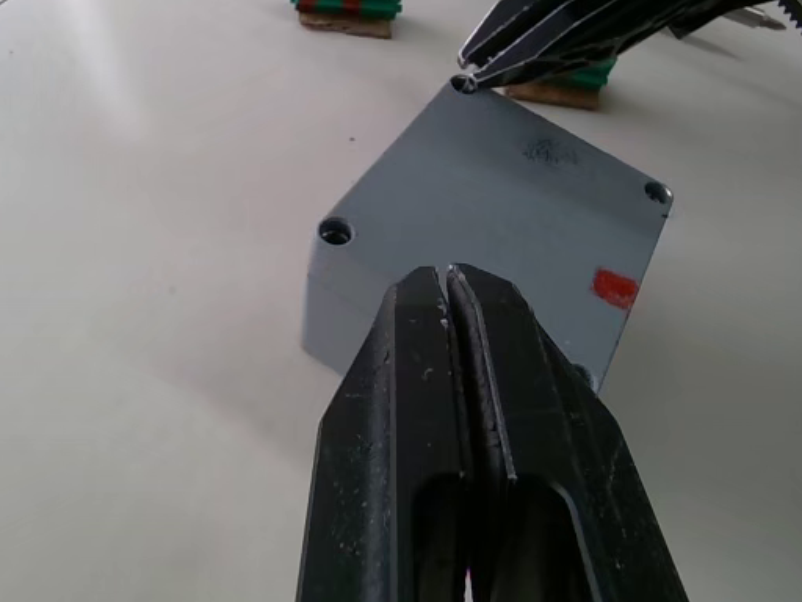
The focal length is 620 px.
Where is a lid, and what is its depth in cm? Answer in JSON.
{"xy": [503, 217], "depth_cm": 15.8}
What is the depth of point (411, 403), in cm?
6.3
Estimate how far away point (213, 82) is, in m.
0.25
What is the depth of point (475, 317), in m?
0.07
